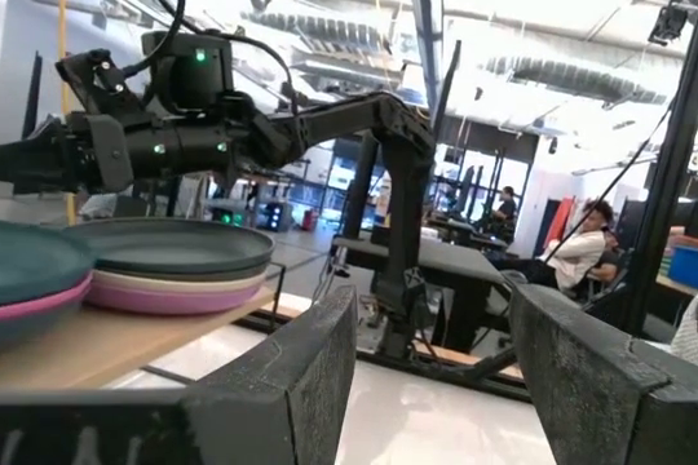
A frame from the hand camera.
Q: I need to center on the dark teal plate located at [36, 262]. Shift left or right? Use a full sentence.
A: With respect to the fingers, the dark teal plate located at [36, 262] is located on the left.
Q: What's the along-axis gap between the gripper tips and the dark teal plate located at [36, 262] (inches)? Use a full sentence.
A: Looking down the gripper's axis, the fingertips are behind the dark teal plate located at [36, 262] by 6.7 inches.
